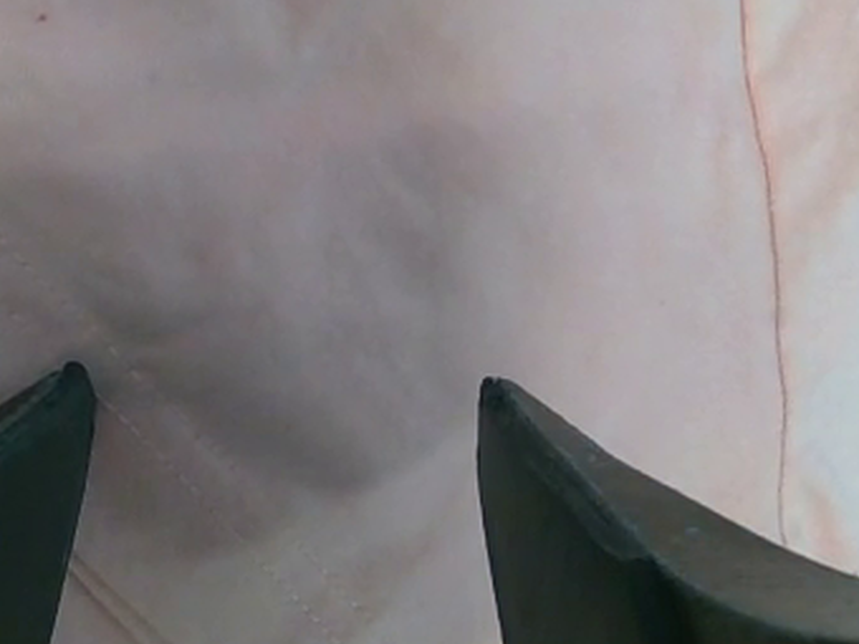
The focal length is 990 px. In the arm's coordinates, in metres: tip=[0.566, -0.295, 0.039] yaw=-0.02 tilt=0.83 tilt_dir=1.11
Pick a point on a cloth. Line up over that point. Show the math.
Cloth: pixel (418, 44)
Spot straight below the gripper: (248, 377)
Offset right in the image ≈ 0.031 m
Offset up in the image ≈ 0.054 m
Image right, in the arm's axes = (cos(yaw), sin(yaw)) = (cos(-0.02), sin(-0.02)) = (1.000, -0.020)
Image up, in the arm's axes = (-sin(yaw), cos(yaw)) = (0.020, 1.000)
Move = offset right · image right + offset up · image up = 0.031 · (1.000, -0.020) + 0.054 · (0.020, 1.000) = (0.032, 0.053) m
Goal = tip + move = (0.566, -0.295) + (0.032, 0.053) = (0.598, -0.242) m
Length of the move = √(0.032² + 0.053²) = 0.062 m
Lined up to begin with (within 0.02 m)? 0.062 ≥ 0.02, so no
